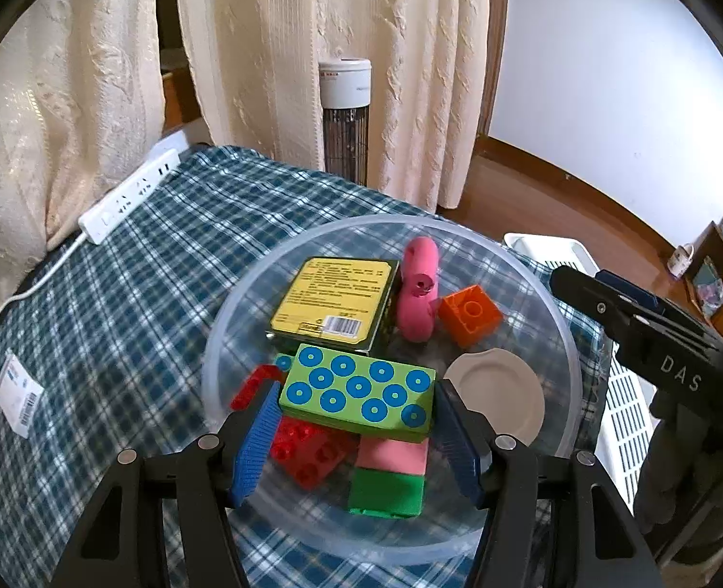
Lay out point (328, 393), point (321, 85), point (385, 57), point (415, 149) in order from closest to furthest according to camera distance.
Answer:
point (328, 393) → point (321, 85) → point (385, 57) → point (415, 149)

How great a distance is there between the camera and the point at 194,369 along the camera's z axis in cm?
17.6

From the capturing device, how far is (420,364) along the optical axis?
18.1 cm

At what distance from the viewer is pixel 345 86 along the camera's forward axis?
0.449 metres

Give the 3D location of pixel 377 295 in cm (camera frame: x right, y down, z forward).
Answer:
(0.9, 0.1, 16.3)

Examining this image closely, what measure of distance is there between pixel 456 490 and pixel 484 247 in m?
0.169

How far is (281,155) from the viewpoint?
50.3 cm

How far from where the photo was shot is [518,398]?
14.5 cm

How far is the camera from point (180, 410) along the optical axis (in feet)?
0.516

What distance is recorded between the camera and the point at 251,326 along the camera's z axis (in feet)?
0.621

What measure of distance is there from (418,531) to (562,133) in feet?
8.295

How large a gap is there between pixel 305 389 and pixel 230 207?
26.1 centimetres

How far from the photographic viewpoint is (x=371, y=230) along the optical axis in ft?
0.751

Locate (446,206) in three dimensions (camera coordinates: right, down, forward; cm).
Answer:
(43.8, -45.2, 144.2)

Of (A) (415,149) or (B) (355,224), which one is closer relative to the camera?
(B) (355,224)

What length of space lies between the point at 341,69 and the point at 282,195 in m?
0.330

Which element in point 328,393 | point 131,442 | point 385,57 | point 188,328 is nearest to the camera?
point 328,393

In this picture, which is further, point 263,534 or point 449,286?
point 449,286

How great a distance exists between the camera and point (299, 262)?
0.216 metres

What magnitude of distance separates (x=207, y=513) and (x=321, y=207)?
0.912 feet

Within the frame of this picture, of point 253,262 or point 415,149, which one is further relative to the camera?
point 415,149

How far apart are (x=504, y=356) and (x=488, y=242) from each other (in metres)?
0.092

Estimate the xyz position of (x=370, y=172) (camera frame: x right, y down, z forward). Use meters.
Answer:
(0.030, -0.375, 0.857)
